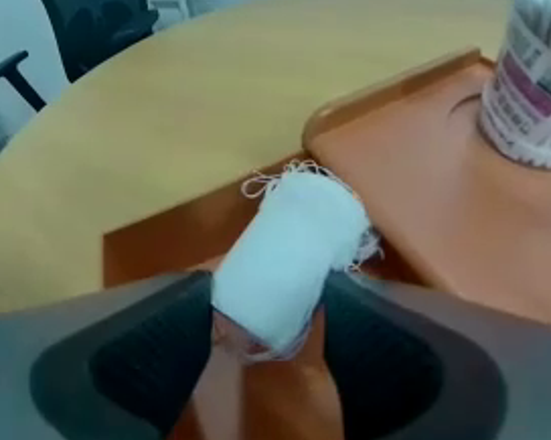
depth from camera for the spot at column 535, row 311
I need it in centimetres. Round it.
About 9 centimetres.
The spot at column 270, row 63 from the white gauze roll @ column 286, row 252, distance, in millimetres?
Straight line: 321 millimetres.
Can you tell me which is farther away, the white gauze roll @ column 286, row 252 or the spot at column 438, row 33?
That would be the spot at column 438, row 33.
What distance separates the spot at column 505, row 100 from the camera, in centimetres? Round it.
It's roughly 11 centimetres from the lens.
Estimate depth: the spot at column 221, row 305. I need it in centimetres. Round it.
About 11 centimetres.
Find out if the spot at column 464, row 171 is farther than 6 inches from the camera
No.
